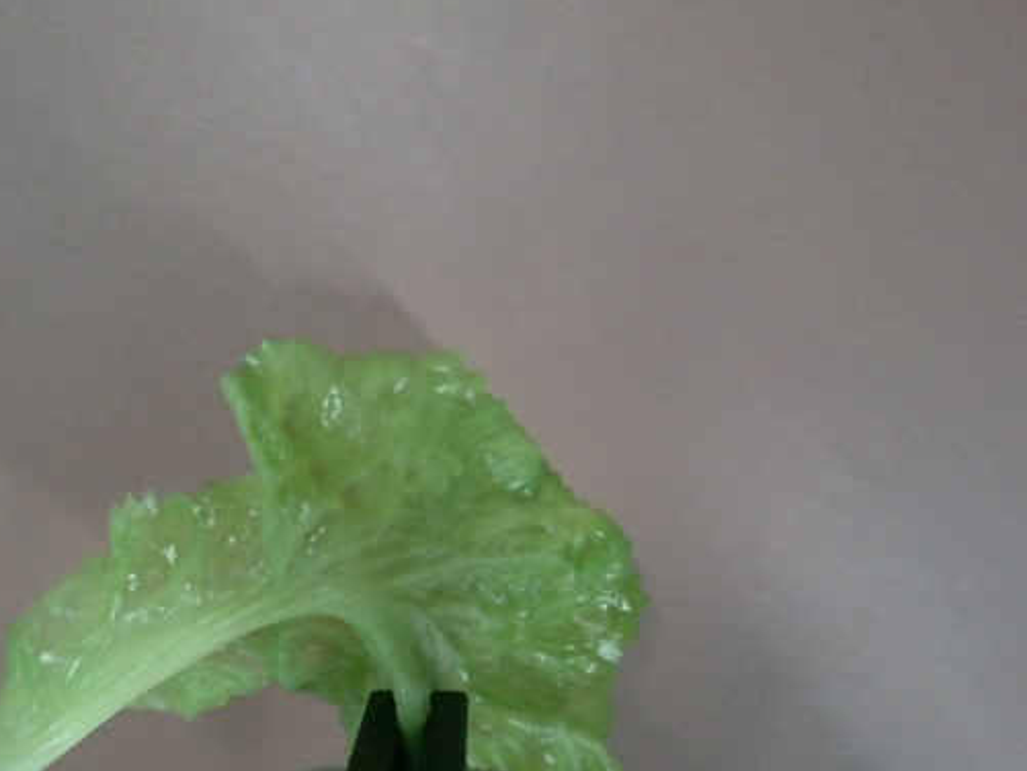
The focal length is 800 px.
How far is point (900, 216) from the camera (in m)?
0.217
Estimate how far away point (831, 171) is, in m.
0.215
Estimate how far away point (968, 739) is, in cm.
24.5
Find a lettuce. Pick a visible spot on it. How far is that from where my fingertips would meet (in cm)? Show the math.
Where the fingertips would meet: at (415, 768), depth: about 16.4 cm
Lettuce: at (402, 546), depth: about 15.7 cm
Forward = object depth - fingertip depth = 15.7 - 16.4 = -0.7 cm
Right of the fingertips: about -0.2 cm
Down from the fingertips: about -4.7 cm
Total distance = sqrt(forward^2 + right^2 + down^2) = sqrt((-0.7)^2 + (-0.2)^2 + (-4.7)^2) = 4.8 cm
